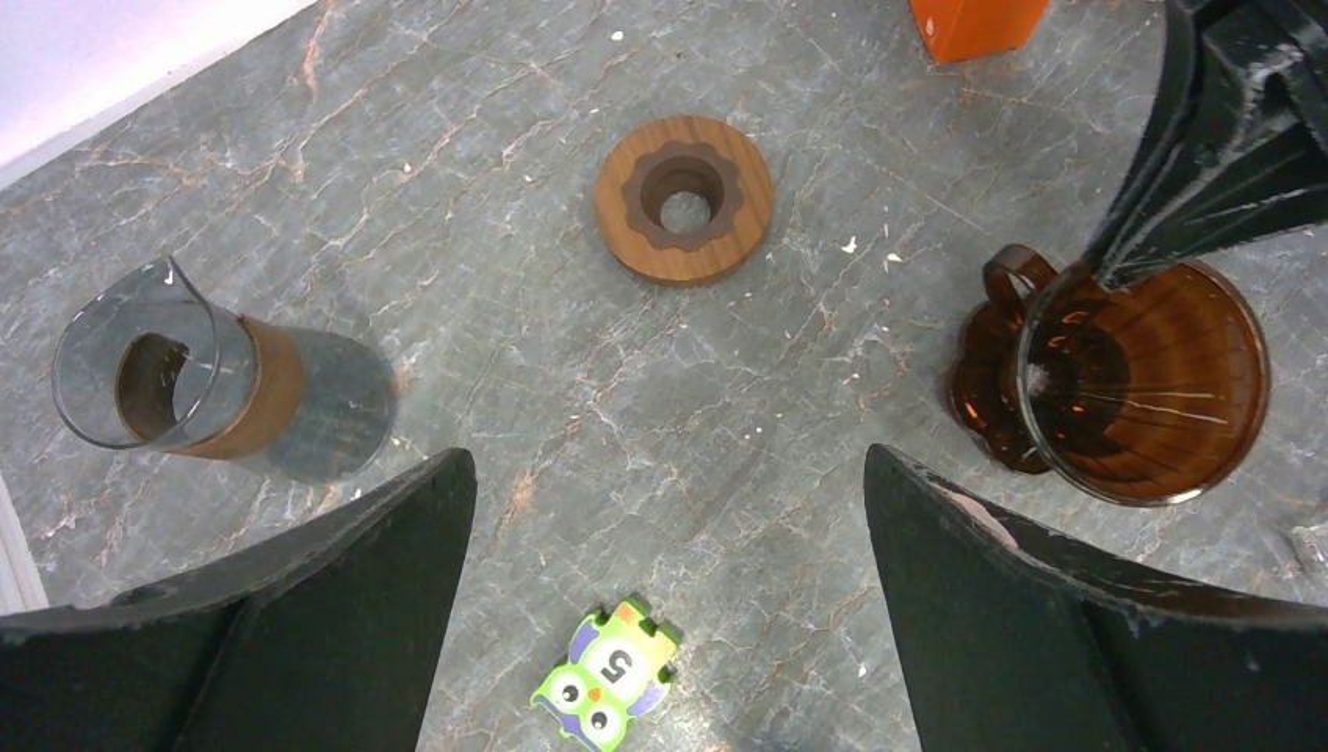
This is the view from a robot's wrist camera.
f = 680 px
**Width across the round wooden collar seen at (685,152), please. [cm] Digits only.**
9.9

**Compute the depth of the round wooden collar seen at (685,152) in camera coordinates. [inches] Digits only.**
14.9

